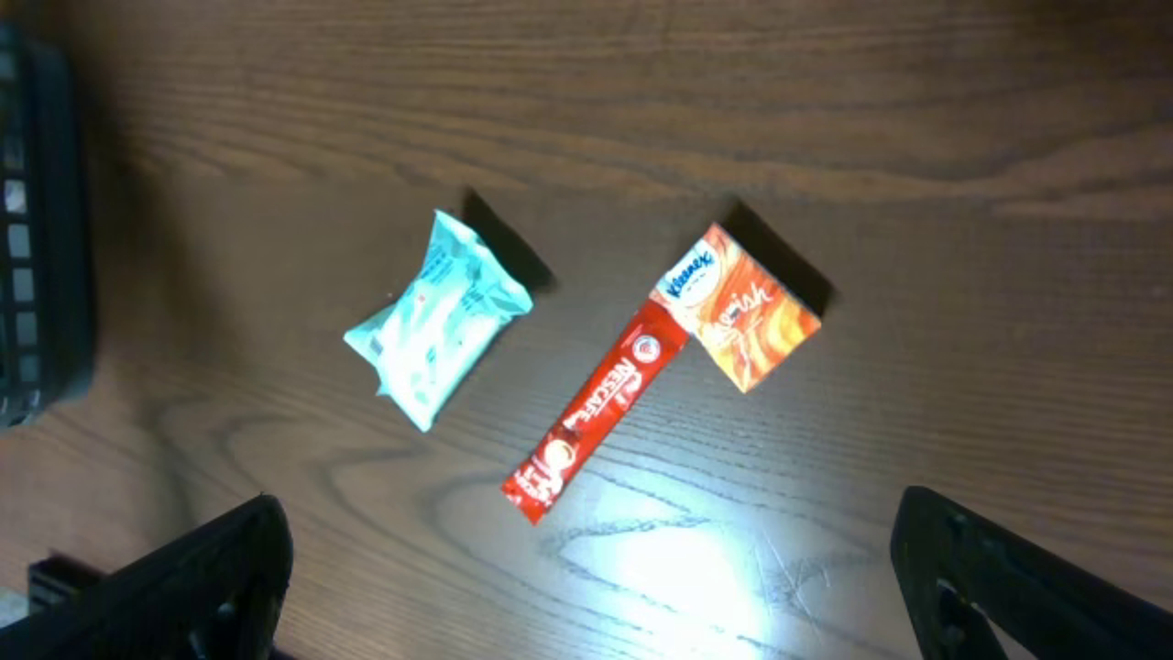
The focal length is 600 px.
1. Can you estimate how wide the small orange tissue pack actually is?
0.047 m
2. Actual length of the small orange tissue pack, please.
0.069 m
